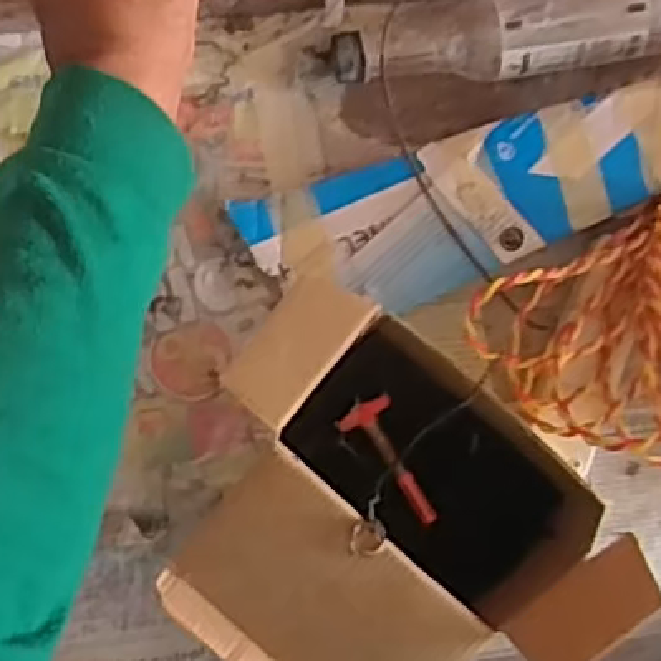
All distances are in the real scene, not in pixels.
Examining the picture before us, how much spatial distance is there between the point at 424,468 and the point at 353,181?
17.3 cm

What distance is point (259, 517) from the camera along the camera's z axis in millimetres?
486

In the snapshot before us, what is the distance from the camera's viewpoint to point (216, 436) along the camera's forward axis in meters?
0.58

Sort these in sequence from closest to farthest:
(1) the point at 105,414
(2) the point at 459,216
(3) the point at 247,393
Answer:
(1) the point at 105,414, (3) the point at 247,393, (2) the point at 459,216

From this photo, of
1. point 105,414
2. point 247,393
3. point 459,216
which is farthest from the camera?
point 459,216

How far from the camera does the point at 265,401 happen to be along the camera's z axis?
0.48m

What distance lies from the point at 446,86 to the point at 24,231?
364mm

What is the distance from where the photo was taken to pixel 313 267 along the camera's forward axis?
1.891 feet

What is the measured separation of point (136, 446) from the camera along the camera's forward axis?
57.3cm

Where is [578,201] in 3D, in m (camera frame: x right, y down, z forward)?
(0.146, -0.076, 0.564)

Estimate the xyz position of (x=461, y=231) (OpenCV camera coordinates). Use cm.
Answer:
(7.7, -5.8, 56.4)

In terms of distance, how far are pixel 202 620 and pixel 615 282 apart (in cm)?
30.2

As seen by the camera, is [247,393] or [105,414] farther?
[247,393]

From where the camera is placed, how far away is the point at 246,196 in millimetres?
590

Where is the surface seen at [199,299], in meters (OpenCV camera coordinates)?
(-0.078, -0.019, 0.580)

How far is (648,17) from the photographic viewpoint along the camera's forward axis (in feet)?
1.87

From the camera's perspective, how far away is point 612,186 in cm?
56.4

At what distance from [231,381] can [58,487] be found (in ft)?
0.56

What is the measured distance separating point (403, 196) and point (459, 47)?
0.343 feet

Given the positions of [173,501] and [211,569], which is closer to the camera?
[211,569]

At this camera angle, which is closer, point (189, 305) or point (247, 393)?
point (247, 393)

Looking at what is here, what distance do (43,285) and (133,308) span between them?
0.142ft

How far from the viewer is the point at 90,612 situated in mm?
559
